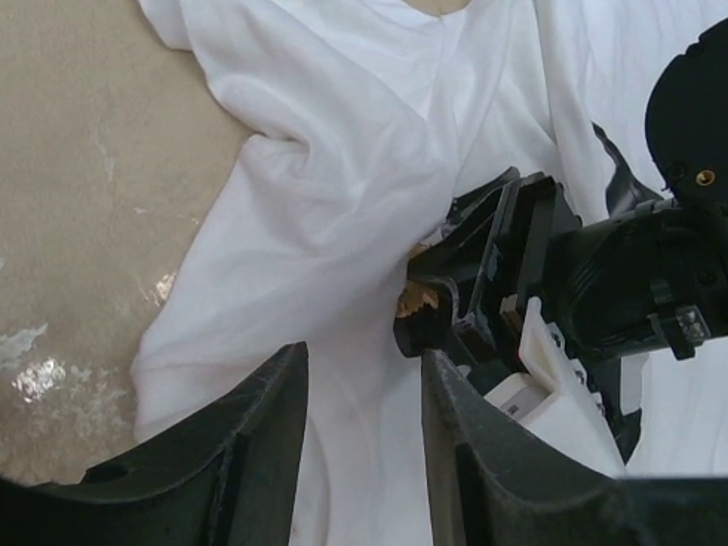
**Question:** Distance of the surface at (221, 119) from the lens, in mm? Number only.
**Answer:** 313

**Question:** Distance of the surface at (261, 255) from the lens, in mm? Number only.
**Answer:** 303

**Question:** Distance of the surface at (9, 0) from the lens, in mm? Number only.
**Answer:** 284

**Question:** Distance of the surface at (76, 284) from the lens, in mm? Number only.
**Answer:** 284

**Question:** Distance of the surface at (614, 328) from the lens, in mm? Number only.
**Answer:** 214

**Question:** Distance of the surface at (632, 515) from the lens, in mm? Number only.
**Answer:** 32

